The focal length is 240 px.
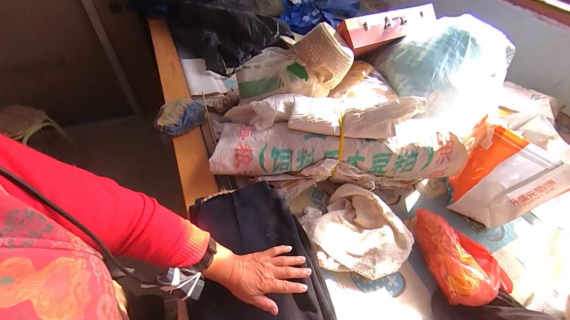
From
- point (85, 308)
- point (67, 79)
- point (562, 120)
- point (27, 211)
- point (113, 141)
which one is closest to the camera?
point (27, 211)

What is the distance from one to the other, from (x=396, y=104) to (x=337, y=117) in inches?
5.70

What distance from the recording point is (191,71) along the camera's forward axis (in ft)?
3.468

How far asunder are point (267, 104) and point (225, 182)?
260 mm

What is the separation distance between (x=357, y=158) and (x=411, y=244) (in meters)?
0.251

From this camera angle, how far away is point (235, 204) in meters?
0.581

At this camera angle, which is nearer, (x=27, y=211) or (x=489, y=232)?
(x=27, y=211)

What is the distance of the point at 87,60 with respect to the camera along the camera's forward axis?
156.7 cm

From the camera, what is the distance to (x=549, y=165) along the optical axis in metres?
0.551

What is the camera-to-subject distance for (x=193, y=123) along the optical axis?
2.688ft

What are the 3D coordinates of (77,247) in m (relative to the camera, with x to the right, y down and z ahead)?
(-0.205, 0.087, 0.236)

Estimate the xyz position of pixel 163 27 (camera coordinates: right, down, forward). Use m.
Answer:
(-0.642, -0.701, 1.267)

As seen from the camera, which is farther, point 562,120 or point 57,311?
point 562,120

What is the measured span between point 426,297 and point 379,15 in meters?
0.863

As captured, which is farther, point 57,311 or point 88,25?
point 88,25

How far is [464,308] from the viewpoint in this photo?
559mm

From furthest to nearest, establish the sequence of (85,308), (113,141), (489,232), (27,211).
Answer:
1. (113,141)
2. (489,232)
3. (85,308)
4. (27,211)

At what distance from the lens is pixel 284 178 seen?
2.236 ft

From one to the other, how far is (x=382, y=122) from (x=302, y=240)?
35.0 cm

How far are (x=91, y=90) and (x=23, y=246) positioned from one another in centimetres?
199.6

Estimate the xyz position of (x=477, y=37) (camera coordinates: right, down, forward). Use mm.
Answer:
(670, -428, 832)

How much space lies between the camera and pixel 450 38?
32.41 inches

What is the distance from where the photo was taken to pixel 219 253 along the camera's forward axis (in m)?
0.436
